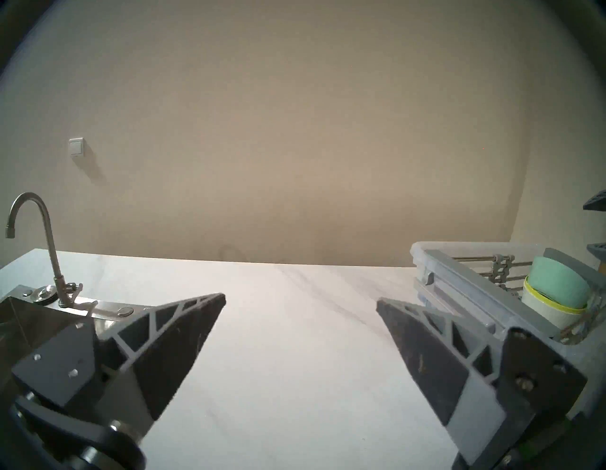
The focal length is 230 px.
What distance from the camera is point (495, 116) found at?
0.944 metres

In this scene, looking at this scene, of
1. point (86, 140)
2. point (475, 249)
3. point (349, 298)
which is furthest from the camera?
point (86, 140)

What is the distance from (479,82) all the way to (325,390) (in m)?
1.351

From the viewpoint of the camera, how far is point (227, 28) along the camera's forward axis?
2.403 feet

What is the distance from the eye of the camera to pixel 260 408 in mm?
319

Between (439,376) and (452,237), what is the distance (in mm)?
1303

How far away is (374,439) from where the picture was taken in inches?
10.93

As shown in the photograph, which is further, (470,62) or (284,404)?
(470,62)

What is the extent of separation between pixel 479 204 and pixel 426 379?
1363mm

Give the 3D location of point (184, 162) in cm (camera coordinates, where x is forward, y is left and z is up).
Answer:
(89.4, 47.6, 28.8)

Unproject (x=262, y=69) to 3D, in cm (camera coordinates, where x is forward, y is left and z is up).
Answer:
(80.3, 14.5, 61.9)

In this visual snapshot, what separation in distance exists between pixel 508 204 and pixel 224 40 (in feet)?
5.188

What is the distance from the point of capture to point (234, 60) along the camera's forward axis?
78.1 cm

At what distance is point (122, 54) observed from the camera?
2.322ft

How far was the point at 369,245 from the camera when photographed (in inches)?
43.25

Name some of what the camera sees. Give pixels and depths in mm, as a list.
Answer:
- worktop (295,361): 415 mm

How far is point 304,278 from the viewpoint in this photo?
72.2 centimetres
